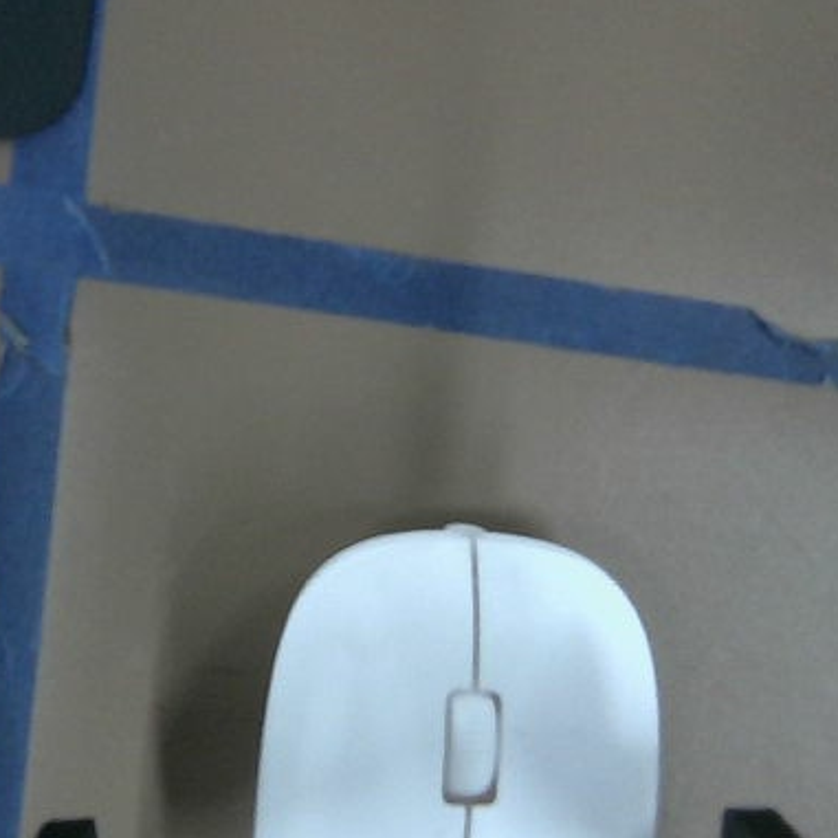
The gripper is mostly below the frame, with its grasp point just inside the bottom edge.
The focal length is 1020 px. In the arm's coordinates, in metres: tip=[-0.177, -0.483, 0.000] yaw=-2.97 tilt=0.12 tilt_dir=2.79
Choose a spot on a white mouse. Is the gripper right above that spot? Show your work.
White mouse: at (451, 777)
Going straight down, the gripper lands at: (403, 836)
Offset right in the image: about 0.004 m
Offset up in the image: about 0.019 m
Image right, in the arm's axes = (cos(yaw), sin(yaw)) = (cos(-2.97), sin(-2.97)) = (-0.985, -0.171)
Image up, in the arm's axes = (-sin(yaw), cos(yaw)) = (0.171, -0.985)
Move = offset right * image right + offset up * image up = 0.004 * (-0.985, -0.171) + 0.019 * (0.171, -0.985) = (-0.001, -0.019) m
New position = tip + move = (-0.177, -0.483) + (-0.001, -0.019) = (-0.178, -0.502) m
Distance to move = sqrt((-0.001)^2 + (-0.019)^2) = 0.019 m
Lined up (within 0.02 m)? 0.019 < 0.02, so yes
